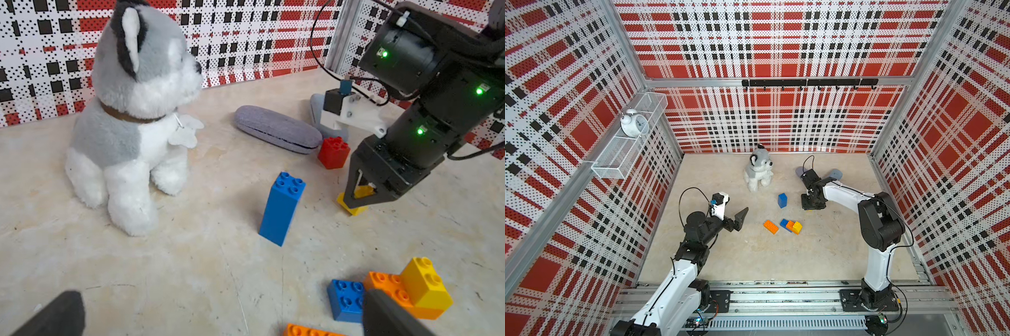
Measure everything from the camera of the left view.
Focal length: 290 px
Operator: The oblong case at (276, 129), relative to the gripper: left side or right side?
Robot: right
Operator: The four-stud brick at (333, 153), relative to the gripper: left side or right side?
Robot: right
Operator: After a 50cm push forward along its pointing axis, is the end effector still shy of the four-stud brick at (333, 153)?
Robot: No
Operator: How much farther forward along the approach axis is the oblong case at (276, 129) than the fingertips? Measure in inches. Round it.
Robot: 15
